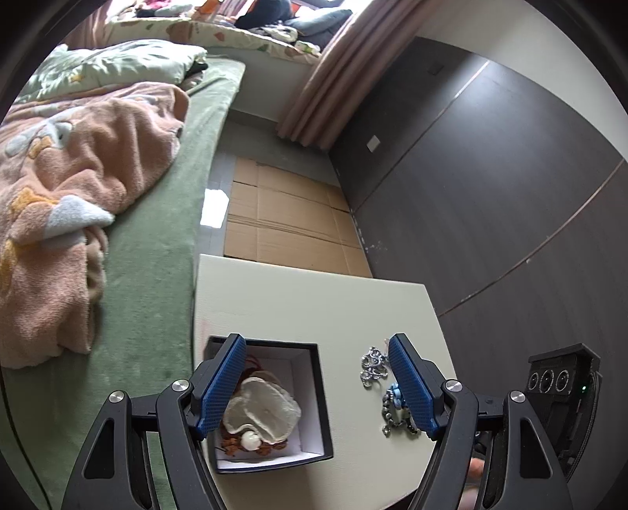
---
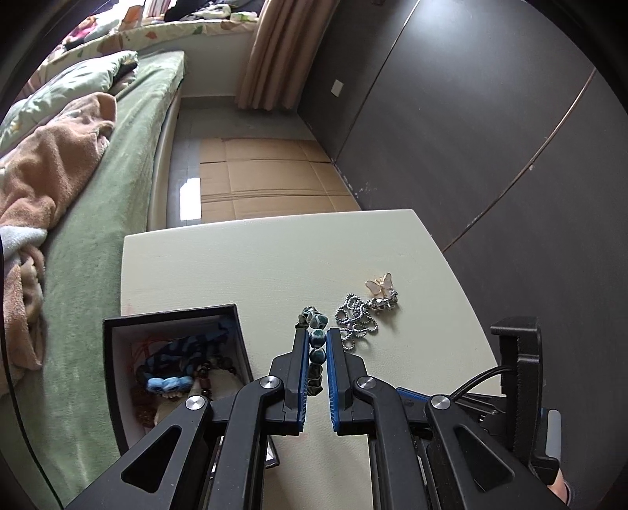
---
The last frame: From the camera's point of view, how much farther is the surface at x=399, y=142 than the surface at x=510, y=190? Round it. 0.33 metres
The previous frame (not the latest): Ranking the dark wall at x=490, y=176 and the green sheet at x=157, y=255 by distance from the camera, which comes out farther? the dark wall
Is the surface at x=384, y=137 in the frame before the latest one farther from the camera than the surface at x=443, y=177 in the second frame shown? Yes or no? yes
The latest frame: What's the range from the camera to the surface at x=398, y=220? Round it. 0.37 metres
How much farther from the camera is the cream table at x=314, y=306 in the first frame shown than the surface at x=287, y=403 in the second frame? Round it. 0.26 metres
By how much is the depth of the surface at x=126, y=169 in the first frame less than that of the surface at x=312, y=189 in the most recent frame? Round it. 0.81 metres
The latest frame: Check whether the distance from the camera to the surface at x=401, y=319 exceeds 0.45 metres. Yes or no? no
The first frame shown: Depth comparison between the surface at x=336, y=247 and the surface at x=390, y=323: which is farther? the surface at x=336, y=247
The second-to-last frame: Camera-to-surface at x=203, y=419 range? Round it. 0.06 metres
